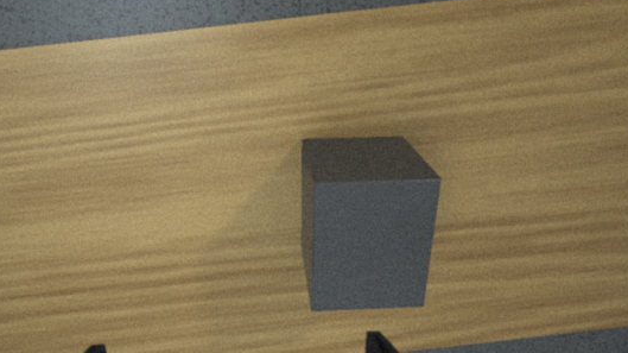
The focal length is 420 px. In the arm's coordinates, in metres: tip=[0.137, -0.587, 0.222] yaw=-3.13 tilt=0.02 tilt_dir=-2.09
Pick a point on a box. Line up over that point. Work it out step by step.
Box: pixel (366, 222)
Going straight down, the gripper lands at: (249, 137)
Offset right in the picture ≈ 0.057 m
Offset up in the picture ≈ -0.025 m
Picture right, in the arm's axes = (cos(yaw), sin(yaw)) = (cos(-3.13), sin(-3.13)) = (-1.000, -0.012)
Picture up, in the arm's axes = (-sin(yaw), cos(yaw)) = (0.012, -1.000)
Move = offset right × picture right + offset up × picture up = 0.057 × (-1.000, -0.012) + (-0.025) × (0.012, -1.000) = (-0.057, 0.024) m
Goal = tip + move = (0.137, -0.587) + (-0.057, 0.024) = (0.080, -0.563) m
Distance to move = √((-0.057)² + 0.024²) = 0.062 m
Already lined up (within 0.02 m)? 0.062 ≥ 0.02, so no
